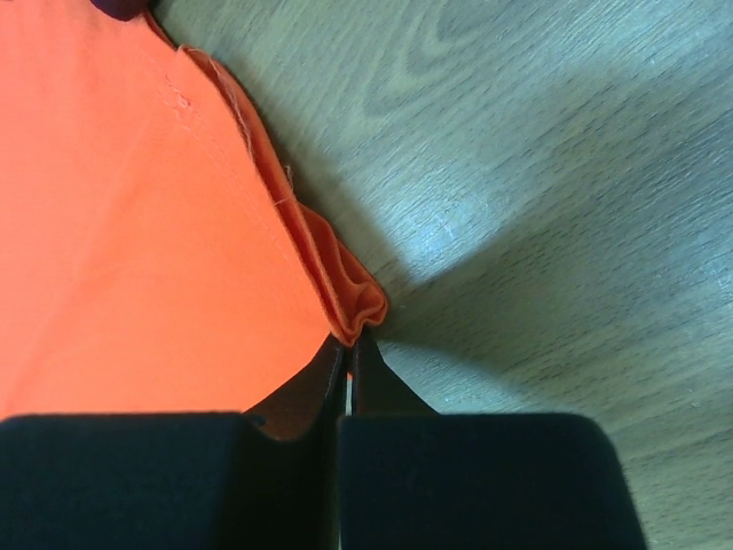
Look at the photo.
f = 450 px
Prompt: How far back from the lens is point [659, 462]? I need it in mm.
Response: That's 124 mm.

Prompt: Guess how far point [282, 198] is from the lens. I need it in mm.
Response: The camera is 146 mm from point [282, 198].

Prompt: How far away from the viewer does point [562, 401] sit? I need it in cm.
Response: The depth is 13.1 cm.

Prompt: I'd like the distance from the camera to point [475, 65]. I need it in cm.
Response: Approximately 11.5 cm.

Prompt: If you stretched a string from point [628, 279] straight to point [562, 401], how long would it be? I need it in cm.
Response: It's about 4.1 cm.

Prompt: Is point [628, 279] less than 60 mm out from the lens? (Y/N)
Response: N

